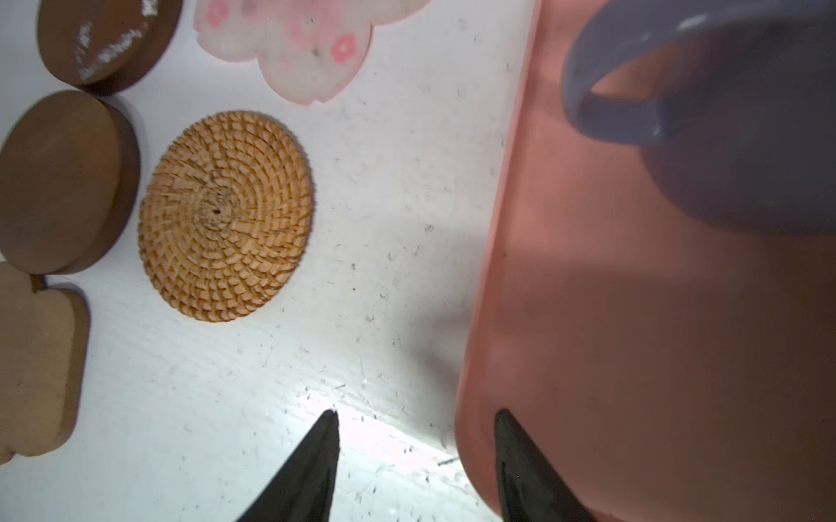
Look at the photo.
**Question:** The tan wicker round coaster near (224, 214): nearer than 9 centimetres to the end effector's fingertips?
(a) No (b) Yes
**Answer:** (a) No

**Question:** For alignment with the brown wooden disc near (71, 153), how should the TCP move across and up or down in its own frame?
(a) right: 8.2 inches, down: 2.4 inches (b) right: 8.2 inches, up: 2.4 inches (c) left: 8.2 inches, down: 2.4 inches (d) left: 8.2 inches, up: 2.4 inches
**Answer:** (d) left: 8.2 inches, up: 2.4 inches

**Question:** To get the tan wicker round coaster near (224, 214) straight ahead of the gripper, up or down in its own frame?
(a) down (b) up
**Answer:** (b) up

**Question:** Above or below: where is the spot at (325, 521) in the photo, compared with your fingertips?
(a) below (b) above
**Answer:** (a) below

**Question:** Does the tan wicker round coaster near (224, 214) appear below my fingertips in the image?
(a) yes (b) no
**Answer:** (b) no

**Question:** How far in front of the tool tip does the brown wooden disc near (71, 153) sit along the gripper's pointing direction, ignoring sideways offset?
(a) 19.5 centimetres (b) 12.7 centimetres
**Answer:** (b) 12.7 centimetres

